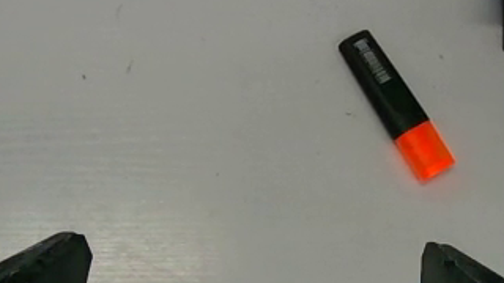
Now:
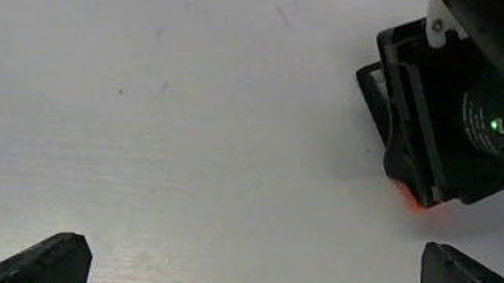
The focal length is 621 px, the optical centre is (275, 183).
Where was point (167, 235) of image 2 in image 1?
[146, 221]
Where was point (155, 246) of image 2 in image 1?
[133, 233]
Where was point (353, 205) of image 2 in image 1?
[338, 173]
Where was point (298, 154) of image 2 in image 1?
[276, 125]
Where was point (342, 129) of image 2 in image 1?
[320, 94]
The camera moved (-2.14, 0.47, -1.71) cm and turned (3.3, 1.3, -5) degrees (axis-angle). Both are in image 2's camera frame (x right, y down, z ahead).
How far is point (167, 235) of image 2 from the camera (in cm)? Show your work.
Same point in image 1: (146, 221)
Lens distortion: small
With the camera's turn undone = (146, 221) rotated by (-3.3, -1.3, 5) degrees = (126, 245)
Shift in x = 126 - 167 = -41 px
Pixels from centre = 126 - 275 = -149 px
Depth = (focal length * move right - pixels from centre * move ahead) / shift = (621 * (-2.14) - (-149) * (-1.71)) / (-41) = (-1328.94 - 254.79) / (-41) = -1583.73 / (-41) = 38.6 cm
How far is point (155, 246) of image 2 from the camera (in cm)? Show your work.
Same point in image 1: (133, 233)
Lens distortion: small
With the camera's turn undone = (133, 233) rotated by (-3.3, -1.3, 5) degrees = (112, 256)
Shift in x = 112 - 155 = -43 px
Pixels from centre = 112 - 275 = -163 px
Depth = (focal length * move right - pixels from centre * move ahead) / shift = (621 * (-2.14) - (-163) * (-1.71)) / (-43) = (-1328.94 - 278.73) / (-43) = -1607.67 / (-43) = 37.4 cm
